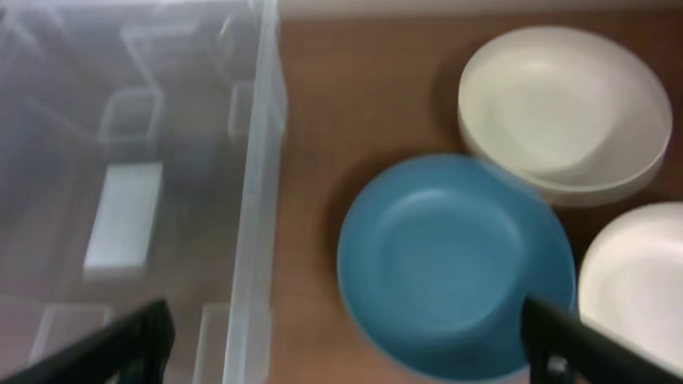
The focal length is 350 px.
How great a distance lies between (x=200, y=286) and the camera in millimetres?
360

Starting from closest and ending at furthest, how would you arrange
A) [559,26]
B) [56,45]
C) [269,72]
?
[269,72] < [56,45] < [559,26]

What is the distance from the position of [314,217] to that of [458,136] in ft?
0.642

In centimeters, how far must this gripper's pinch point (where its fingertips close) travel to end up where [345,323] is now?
25.6

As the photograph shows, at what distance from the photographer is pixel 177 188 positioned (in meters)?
0.411

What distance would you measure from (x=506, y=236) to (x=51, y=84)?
0.518m

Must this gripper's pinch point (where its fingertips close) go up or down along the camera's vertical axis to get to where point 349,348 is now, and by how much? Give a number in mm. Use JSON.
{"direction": "down", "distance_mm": 113}

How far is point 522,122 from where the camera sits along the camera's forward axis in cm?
41.1

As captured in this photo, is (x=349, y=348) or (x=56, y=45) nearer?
(x=349, y=348)

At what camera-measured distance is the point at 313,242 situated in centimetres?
37.1

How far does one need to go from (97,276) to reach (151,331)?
1.192 feet

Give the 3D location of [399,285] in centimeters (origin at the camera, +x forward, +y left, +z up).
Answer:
(34.4, -6.1, -9.4)

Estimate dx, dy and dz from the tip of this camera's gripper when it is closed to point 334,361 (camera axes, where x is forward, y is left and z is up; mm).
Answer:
(226, 3, -123)

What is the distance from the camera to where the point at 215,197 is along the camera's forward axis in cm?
40.2

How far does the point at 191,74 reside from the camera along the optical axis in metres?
0.421

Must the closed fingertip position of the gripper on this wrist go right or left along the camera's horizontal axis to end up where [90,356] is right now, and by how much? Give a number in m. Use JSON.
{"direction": "left", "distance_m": 0.049}

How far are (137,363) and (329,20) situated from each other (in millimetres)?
523

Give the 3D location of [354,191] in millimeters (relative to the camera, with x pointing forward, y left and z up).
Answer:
(392, -19, -1)

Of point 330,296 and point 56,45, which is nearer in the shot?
point 330,296

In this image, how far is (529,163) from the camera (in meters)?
0.387

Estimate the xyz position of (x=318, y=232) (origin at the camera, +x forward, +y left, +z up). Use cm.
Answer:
(37.5, 2.1, -4.5)

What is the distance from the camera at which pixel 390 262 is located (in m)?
0.353

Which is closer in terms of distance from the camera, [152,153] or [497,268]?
[497,268]

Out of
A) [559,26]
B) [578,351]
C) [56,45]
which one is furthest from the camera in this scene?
[559,26]

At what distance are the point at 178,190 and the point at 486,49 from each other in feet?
1.319

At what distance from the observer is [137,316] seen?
3.25 inches

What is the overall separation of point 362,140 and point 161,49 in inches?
9.91
